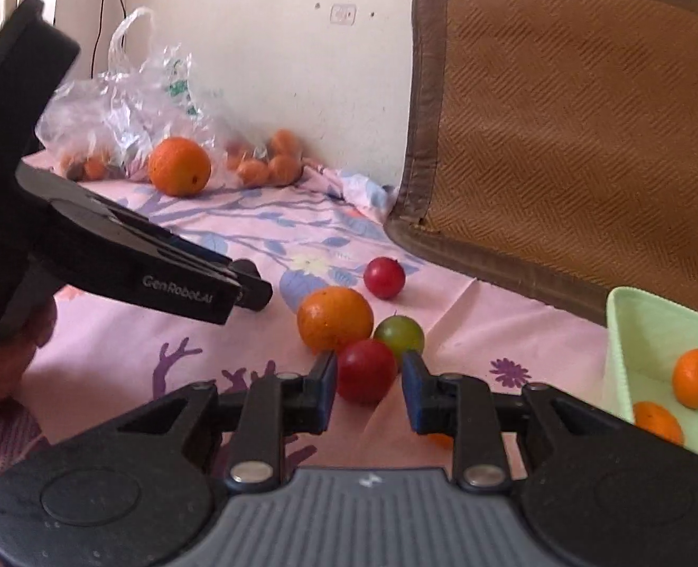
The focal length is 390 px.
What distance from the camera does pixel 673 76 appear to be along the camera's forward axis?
22.3 centimetres

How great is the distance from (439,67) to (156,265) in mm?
345

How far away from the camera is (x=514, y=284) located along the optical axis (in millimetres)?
306

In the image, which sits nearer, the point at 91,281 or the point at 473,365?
the point at 91,281

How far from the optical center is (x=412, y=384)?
11.2cm

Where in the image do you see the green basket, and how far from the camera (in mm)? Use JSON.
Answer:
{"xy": [641, 321], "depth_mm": 204}

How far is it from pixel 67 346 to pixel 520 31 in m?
0.430

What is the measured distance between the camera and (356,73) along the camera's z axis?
0.406 metres

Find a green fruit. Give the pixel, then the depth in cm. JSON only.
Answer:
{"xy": [399, 332], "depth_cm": 19.2}

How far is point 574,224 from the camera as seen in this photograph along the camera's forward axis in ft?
1.099

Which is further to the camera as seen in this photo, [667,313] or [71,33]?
[71,33]

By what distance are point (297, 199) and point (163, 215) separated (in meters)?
0.151

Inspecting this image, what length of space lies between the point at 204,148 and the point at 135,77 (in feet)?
0.560

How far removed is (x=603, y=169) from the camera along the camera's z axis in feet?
0.968

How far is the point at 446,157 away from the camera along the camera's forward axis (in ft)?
1.264

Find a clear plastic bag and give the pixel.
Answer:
(123,122)

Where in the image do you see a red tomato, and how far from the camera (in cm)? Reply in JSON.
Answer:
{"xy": [365, 370], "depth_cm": 16.8}

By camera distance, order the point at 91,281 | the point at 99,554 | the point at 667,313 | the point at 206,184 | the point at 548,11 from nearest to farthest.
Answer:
1. the point at 99,554
2. the point at 91,281
3. the point at 667,313
4. the point at 548,11
5. the point at 206,184

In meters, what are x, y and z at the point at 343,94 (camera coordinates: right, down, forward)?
(-0.008, -0.221, 0.426)

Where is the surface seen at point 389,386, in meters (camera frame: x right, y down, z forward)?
(0.018, 0.047, 0.174)

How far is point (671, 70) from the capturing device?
0.728ft
